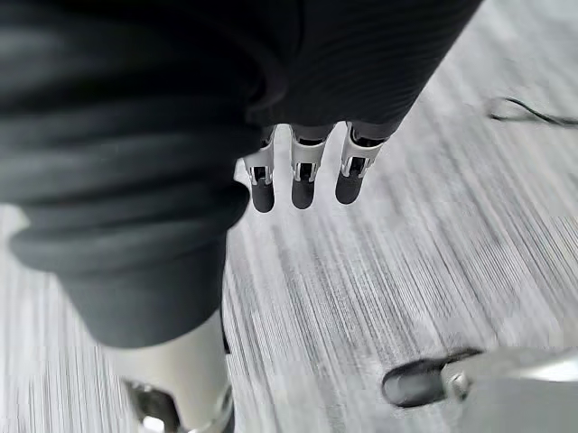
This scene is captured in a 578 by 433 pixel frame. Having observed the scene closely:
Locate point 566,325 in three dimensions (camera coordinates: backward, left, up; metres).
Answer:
(-0.447, -0.479, -0.163)

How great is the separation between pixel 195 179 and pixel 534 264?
0.650 m

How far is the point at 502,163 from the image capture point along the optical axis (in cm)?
54.7

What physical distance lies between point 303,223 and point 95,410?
0.667m

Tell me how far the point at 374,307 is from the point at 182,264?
0.554 metres

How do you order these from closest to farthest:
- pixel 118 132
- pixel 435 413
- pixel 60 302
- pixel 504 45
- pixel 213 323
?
pixel 118 132 < pixel 213 323 < pixel 435 413 < pixel 504 45 < pixel 60 302

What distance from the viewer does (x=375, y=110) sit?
70mm

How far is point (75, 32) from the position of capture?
0.036 meters

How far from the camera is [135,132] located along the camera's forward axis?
0.133ft

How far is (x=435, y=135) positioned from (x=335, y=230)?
30.2 cm

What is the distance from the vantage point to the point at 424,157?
0.592 meters

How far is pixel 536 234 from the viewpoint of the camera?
1.641 ft

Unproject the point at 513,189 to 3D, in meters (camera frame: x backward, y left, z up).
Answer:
(-0.529, -0.453, 0.074)

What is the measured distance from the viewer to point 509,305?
0.482 metres

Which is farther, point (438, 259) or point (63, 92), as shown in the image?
point (438, 259)

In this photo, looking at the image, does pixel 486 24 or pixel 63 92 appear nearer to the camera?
pixel 63 92

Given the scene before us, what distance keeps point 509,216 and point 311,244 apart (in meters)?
0.386

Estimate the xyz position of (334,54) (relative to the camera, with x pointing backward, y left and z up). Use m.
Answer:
(-0.049, -0.010, 0.031)

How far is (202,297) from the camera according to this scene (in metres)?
0.055

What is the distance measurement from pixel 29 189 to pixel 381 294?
57.0cm

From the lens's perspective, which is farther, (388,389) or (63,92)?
(388,389)

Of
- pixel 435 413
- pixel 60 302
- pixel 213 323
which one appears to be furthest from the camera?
pixel 60 302

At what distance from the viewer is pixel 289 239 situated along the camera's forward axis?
2.083 feet
